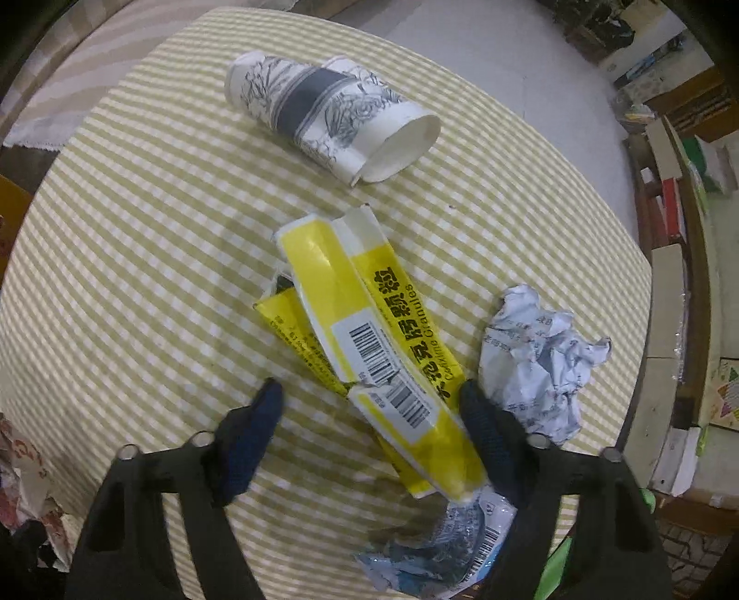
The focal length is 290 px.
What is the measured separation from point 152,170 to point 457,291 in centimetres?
14.5

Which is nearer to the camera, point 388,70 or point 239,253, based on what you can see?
point 239,253

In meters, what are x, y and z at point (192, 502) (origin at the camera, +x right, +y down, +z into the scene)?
(-0.043, 0.046, 0.047)

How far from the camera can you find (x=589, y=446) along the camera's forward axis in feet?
0.41

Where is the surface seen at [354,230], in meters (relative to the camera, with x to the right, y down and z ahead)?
(-0.005, -0.027, 0.092)

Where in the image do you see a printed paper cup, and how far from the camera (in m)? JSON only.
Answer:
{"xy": [333, 115], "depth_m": 0.070}

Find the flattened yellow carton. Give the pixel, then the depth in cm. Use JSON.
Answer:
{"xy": [370, 356], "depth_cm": 7.6}

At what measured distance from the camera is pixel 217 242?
93 millimetres

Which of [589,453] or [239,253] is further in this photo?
[589,453]

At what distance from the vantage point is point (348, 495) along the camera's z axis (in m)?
0.10

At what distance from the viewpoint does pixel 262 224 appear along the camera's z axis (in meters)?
0.10

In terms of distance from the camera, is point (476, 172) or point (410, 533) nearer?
point (410, 533)

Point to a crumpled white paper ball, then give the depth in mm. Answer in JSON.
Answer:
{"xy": [536, 365], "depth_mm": 97}

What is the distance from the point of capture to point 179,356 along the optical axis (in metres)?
0.09

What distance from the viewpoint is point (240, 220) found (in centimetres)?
9.5

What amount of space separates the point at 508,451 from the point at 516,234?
9.7 cm

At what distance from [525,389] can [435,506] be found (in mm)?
64

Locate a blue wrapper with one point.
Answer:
(439, 545)

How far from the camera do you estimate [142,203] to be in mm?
86

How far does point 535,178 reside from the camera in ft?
0.42

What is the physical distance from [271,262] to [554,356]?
11.4 centimetres
